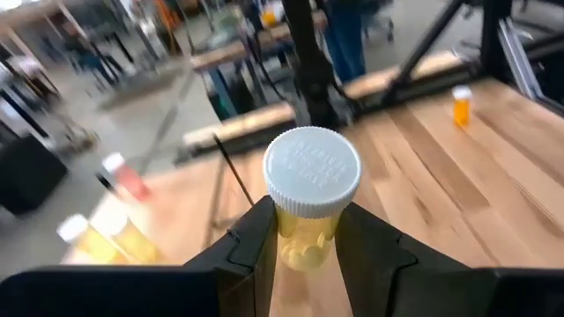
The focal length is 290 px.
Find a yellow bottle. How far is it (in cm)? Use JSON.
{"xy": [310, 207], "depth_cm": 7.3}
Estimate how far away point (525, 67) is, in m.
0.514
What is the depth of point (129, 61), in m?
4.971
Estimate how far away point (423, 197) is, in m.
0.424
